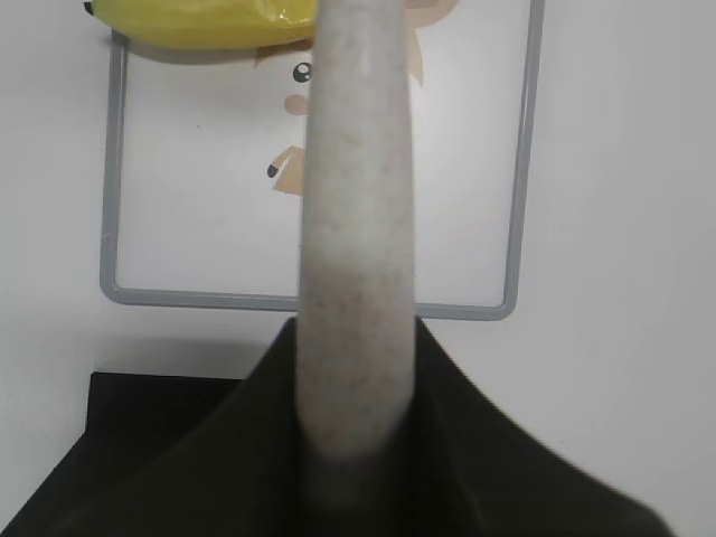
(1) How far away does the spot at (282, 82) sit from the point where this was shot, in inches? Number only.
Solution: 11.1
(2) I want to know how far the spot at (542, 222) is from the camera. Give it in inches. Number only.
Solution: 12.1
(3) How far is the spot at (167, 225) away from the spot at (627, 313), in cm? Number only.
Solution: 25.7
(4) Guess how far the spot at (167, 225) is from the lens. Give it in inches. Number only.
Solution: 11.0
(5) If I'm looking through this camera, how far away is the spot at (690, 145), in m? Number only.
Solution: 0.313
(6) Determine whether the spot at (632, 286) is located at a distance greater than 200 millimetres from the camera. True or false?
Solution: true
